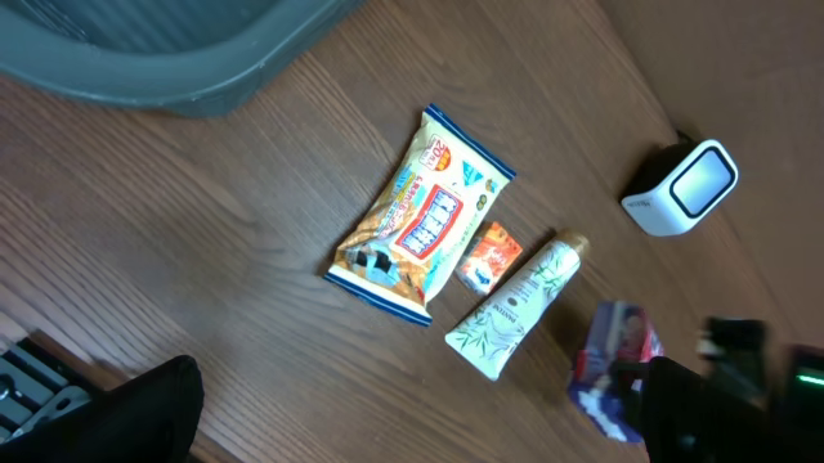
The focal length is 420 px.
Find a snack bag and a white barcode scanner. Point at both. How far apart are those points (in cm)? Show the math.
Snack bag: at (399, 252), depth ≈ 46.1 cm
White barcode scanner: at (685, 179), depth ≈ 55.0 cm
Gap across the image ≈ 38.7 cm
Depth gap = 55.0 - 46.1 = 8.9 cm
Total distance = √(gap across the image² + depth gap²) = √(38.7² + 8.9²) = 39.7 cm
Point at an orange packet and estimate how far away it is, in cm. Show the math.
Position in the image: (493, 252)
Edge pixels: (467, 284), (507, 232)
Span in the image = √((507 - 467)² + (284 - 232)²) = 66 px
Actual span ≈ 7.9 cm
Depth = focal length × actual span / span in the image = 420 × 7.9 / 66 = 50.3 cm
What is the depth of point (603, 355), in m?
0.453
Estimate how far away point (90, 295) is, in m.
0.372
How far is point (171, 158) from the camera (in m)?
0.393
